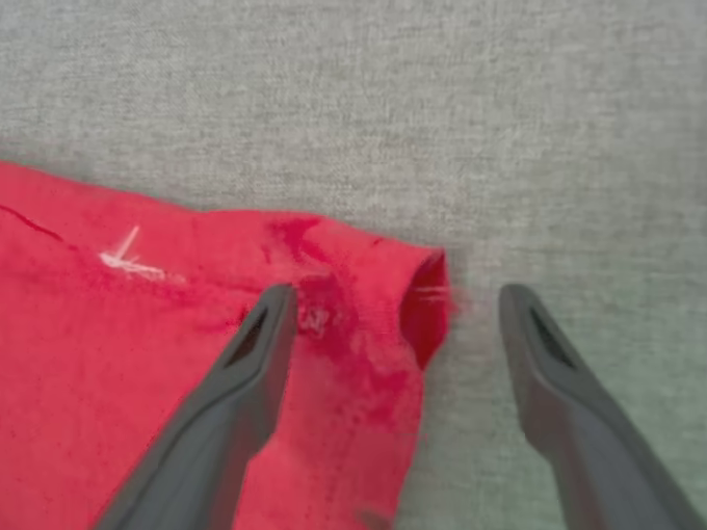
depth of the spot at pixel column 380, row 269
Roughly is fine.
11 cm

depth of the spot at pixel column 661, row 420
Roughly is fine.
9 cm

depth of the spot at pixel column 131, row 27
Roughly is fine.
15 cm

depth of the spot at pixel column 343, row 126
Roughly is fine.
12 cm

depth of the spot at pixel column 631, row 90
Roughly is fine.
10 cm

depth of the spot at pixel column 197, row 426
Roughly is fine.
7 cm

